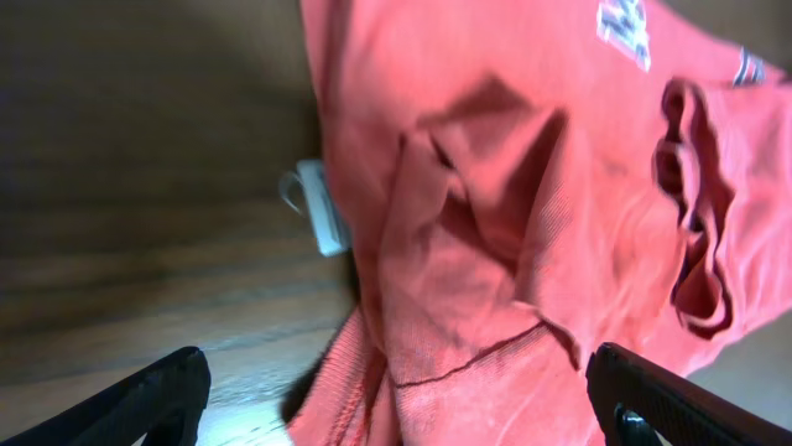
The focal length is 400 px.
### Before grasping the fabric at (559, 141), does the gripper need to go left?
no

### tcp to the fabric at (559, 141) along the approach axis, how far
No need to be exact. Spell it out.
sixty-seven millimetres

